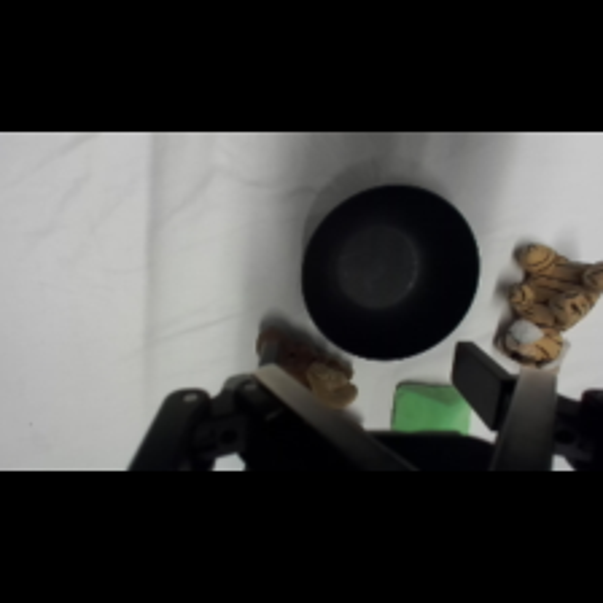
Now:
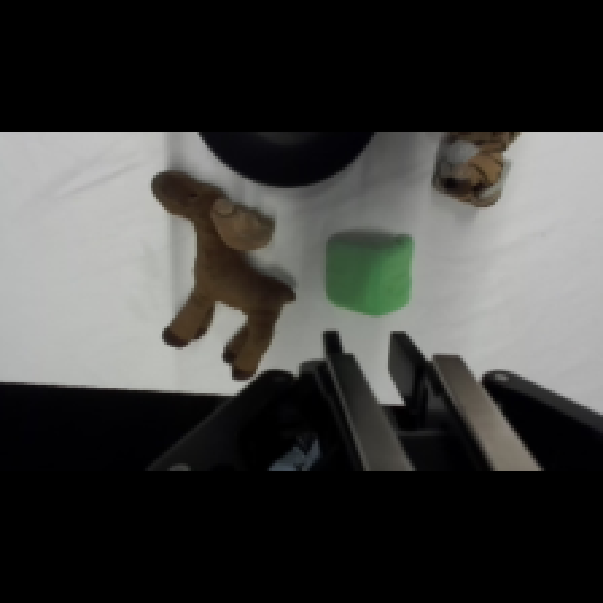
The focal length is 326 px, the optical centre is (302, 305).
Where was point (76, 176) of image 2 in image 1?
[181, 322]
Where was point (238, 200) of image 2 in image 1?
[320, 348]
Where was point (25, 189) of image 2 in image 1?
[133, 330]
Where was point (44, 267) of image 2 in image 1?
[135, 395]
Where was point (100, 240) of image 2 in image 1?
[191, 375]
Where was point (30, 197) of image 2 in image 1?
[136, 337]
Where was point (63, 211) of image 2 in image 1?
[162, 349]
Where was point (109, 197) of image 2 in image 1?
[206, 340]
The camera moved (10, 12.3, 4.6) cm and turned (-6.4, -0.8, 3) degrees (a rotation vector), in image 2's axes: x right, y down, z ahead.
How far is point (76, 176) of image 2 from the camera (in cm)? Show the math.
In image 1: (181, 322)
Lens distortion: small
With the camera's turn undone = (181, 322) rotated by (6.4, 0.8, -3) degrees = (186, 292)
Disparity in y = 292 − 176 = 116 px
Pixels from centre = 292 − 305 = -13 px
Depth = (focal length × move down − pixels from centre × move ahead) / disparity = (326 × 12.3 − (-13) × 4.6) / 116 = (4009.8 − (-59.8)) / 116 = 4069.6 / 116 = 35.1 cm
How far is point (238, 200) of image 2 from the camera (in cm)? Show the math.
In image 1: (320, 348)
Lens distortion: small
With the camera's turn undone = (320, 348) rotated by (6.4, 0.8, -3) degrees = (326, 310)
Disparity in y = 310 − 200 = 110 px
Pixels from centre = 310 − 305 = 5 px
Depth = (focal length × move down − pixels from centre × move ahead) / disparity = (326 × 12.3 − 5 × 4.6) / 110 = (4009.8 − 23) / 110 = 3986.8 / 110 = 36.2 cm
